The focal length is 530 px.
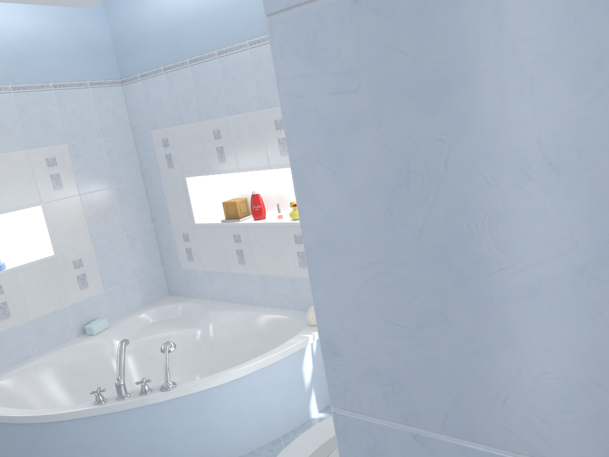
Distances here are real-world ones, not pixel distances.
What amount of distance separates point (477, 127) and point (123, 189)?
11.9ft

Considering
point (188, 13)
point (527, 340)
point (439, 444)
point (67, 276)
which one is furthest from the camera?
point (67, 276)

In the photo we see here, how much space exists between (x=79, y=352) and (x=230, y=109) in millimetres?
1764

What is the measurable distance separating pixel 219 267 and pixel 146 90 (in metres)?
1.28

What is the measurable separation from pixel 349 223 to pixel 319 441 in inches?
38.9

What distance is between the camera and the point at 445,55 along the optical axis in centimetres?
33

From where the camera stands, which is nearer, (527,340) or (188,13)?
(527,340)

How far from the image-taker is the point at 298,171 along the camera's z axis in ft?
1.39

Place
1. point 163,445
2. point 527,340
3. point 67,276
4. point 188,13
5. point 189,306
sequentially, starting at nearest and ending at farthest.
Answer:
1. point 527,340
2. point 163,445
3. point 188,13
4. point 67,276
5. point 189,306

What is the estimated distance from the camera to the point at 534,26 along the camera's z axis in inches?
11.6

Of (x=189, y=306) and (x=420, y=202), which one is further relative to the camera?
(x=189, y=306)

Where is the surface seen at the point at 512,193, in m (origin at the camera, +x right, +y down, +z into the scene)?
(0.13, -0.02, 0.33)

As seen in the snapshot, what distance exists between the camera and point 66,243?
3.36 metres

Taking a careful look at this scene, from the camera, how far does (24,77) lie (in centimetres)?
316

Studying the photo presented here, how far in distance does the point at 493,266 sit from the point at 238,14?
2.88 meters

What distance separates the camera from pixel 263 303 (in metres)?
3.40

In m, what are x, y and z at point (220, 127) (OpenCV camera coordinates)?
(-0.51, -0.62, 3.22)

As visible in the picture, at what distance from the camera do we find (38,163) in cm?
323

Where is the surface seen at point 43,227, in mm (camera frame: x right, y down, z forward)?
(-1632, -6, 3294)

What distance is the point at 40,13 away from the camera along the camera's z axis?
324 centimetres

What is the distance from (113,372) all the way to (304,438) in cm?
240

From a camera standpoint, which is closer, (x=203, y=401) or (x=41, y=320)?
(x=203, y=401)

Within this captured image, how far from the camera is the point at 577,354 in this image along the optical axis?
13.0 inches
